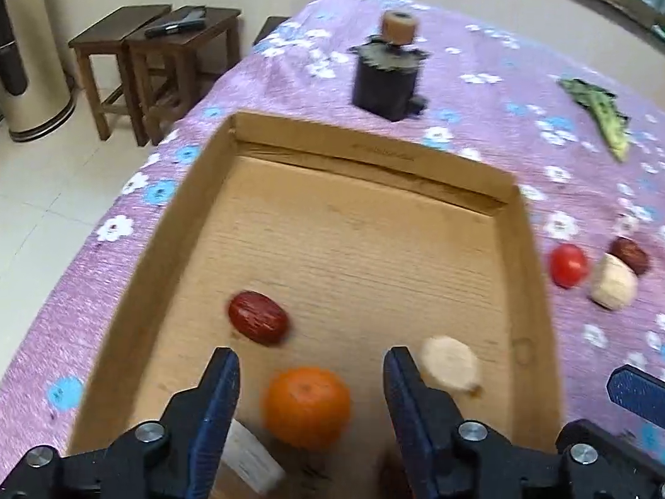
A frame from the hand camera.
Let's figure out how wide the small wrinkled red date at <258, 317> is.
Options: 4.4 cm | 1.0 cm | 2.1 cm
2.1 cm
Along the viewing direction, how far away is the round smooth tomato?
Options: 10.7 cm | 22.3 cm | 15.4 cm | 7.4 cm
22.3 cm
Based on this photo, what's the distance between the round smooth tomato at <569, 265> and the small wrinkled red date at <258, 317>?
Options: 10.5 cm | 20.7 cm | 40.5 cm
20.7 cm
